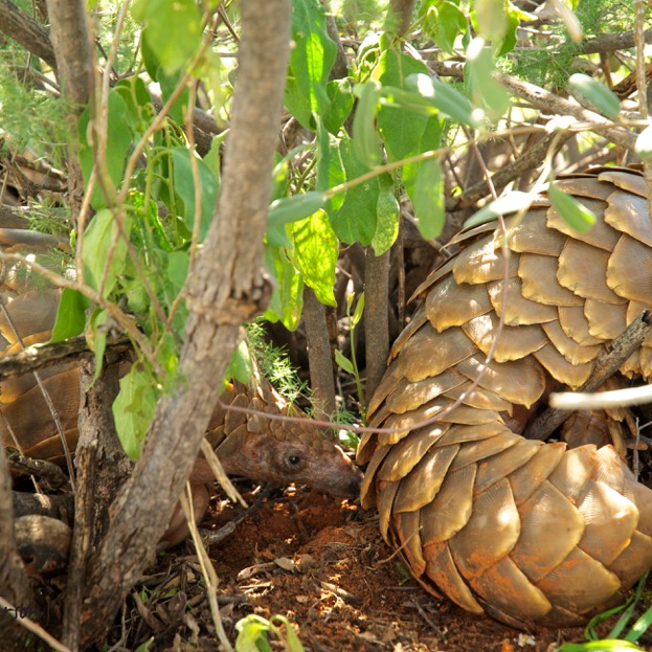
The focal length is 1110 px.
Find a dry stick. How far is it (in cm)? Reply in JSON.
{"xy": [376, 316], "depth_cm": 96.6}
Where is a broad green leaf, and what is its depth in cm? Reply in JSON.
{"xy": [112, 147], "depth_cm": 67.4}
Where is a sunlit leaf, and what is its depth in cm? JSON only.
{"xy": [316, 254], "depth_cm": 81.3}
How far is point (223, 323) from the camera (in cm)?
62.9
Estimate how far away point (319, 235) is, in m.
0.811
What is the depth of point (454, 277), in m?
0.897
